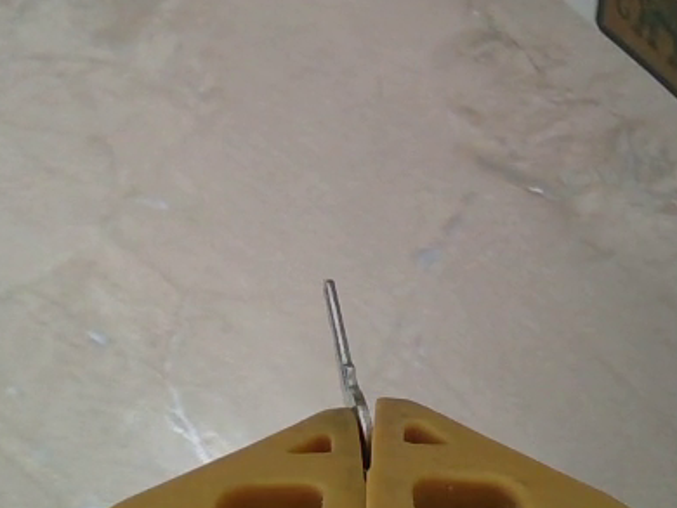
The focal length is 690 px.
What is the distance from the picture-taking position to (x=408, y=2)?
210 millimetres

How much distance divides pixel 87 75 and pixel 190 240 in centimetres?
9.0

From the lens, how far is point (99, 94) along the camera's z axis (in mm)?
256

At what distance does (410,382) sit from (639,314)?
5.9 centimetres

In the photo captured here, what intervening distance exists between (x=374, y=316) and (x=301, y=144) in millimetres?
60

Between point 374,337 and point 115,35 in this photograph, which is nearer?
point 374,337

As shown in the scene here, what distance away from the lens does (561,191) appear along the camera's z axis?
0.576ft

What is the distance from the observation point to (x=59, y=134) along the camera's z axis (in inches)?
10.17

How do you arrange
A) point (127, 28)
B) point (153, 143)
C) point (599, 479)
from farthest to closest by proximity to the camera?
1. point (127, 28)
2. point (153, 143)
3. point (599, 479)

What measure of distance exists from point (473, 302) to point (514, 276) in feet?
0.042

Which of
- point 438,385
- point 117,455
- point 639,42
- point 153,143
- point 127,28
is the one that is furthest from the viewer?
point 127,28

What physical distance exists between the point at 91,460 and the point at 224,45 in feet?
0.463

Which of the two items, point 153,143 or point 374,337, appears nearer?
point 374,337

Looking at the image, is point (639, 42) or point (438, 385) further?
point (438, 385)

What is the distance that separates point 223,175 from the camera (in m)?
0.222

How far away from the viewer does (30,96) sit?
0.890ft

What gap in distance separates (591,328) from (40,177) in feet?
0.656

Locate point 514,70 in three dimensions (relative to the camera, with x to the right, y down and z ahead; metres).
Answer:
(0.050, -0.053, 0.190)

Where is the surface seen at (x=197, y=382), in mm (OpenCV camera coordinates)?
(-41, 37, 206)

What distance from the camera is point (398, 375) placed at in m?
0.181

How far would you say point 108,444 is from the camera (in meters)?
0.213

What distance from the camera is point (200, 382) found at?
0.205 meters

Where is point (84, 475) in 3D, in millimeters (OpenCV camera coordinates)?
(-76, 66, 213)
